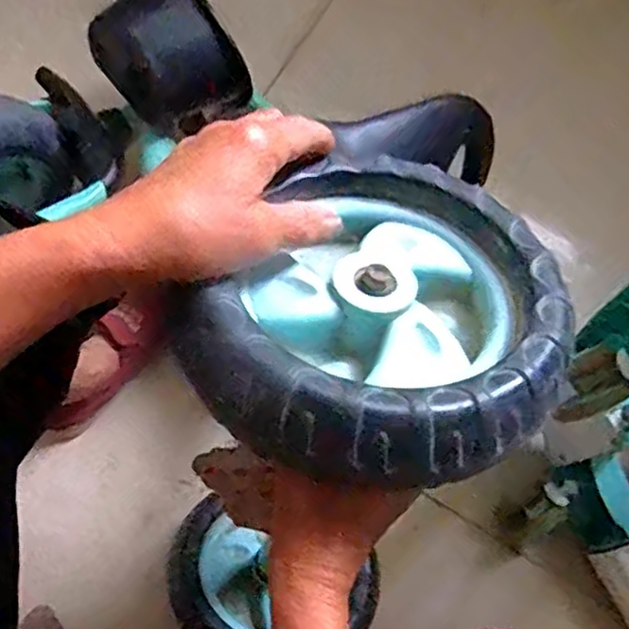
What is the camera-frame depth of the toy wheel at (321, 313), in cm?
34.6
